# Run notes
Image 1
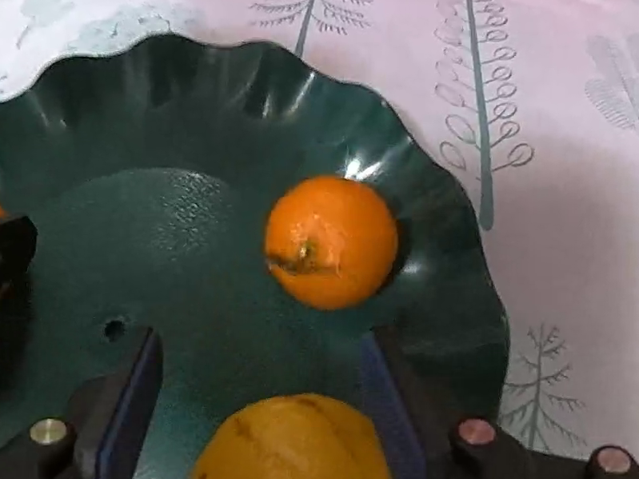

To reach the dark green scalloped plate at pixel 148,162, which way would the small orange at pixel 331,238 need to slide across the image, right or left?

left

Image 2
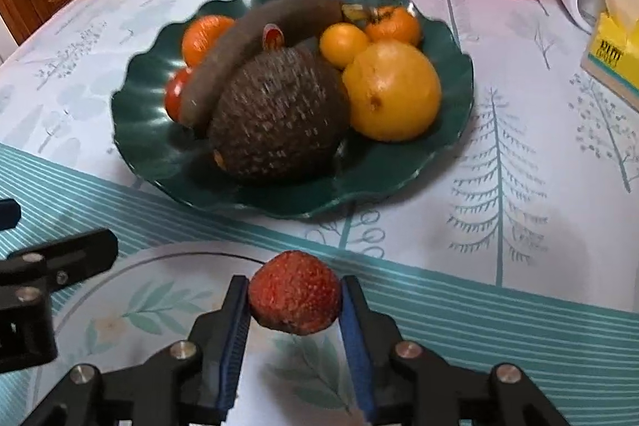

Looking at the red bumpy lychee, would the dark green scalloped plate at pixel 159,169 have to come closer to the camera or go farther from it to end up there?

closer

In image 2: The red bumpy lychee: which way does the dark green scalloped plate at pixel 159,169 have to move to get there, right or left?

right

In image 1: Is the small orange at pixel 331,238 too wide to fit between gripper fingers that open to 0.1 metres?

nope

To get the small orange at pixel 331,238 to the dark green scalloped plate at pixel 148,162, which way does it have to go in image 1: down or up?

up

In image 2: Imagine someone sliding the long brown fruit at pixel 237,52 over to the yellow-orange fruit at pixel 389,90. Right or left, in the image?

right

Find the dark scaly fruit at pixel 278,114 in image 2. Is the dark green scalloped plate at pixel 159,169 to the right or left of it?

left

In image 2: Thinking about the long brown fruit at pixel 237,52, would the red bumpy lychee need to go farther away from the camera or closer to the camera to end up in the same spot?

farther

